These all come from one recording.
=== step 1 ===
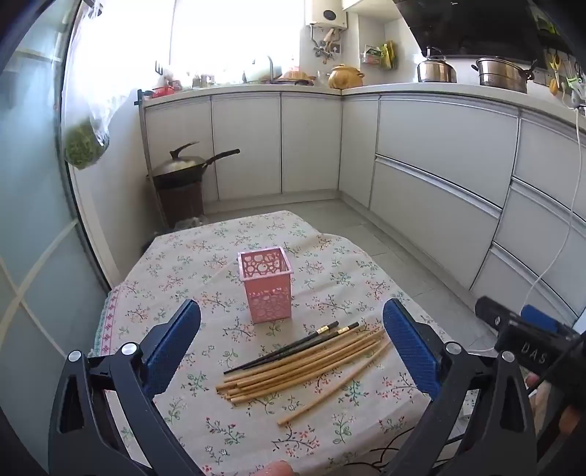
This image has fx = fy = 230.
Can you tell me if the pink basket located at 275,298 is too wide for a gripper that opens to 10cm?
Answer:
No.
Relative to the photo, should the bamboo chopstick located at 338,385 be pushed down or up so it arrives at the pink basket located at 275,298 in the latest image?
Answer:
Up.
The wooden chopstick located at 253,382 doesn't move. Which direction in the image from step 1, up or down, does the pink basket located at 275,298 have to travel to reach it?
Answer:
Down.
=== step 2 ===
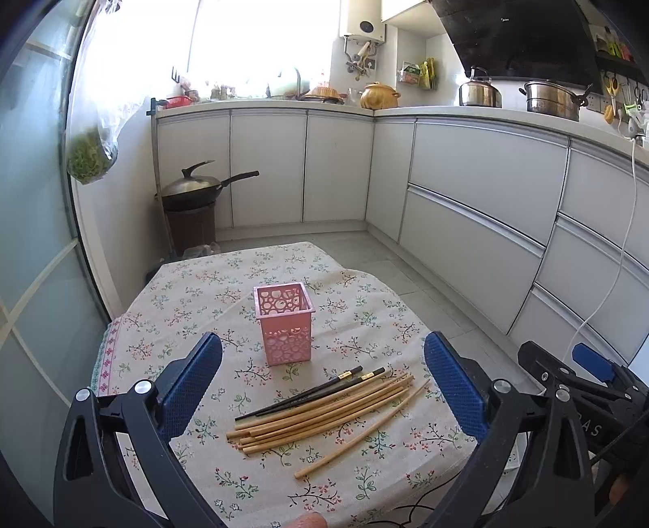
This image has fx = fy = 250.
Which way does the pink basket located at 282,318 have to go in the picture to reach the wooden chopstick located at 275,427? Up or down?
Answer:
Down.
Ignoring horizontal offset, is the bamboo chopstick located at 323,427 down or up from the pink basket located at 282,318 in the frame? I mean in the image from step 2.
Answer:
Down.
